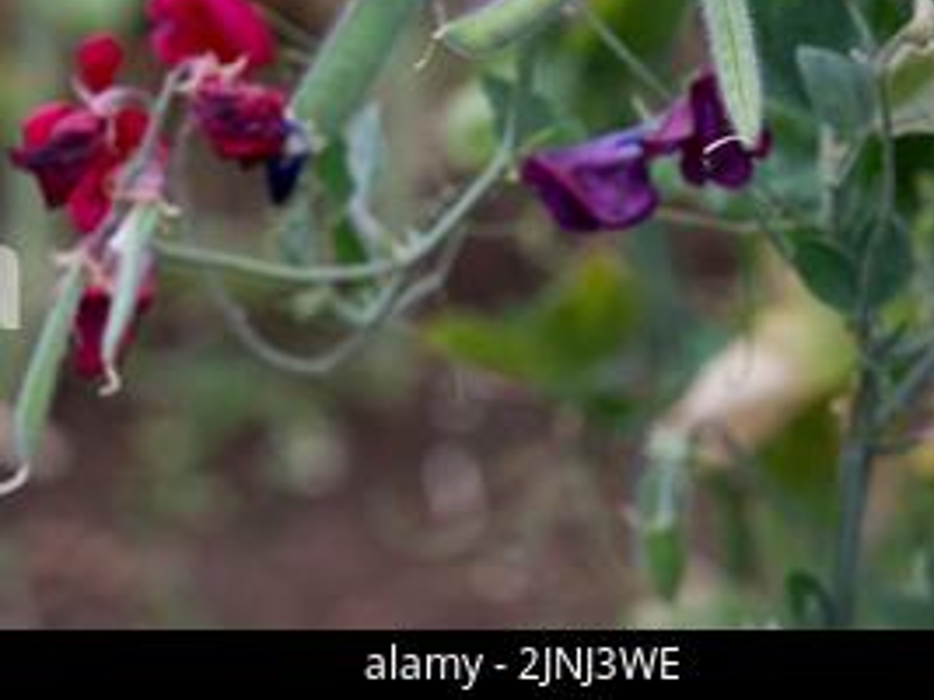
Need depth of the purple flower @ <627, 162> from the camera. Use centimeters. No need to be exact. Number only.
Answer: 99
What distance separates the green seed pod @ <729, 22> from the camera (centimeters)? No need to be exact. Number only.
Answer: 87
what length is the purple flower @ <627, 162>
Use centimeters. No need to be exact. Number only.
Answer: 5
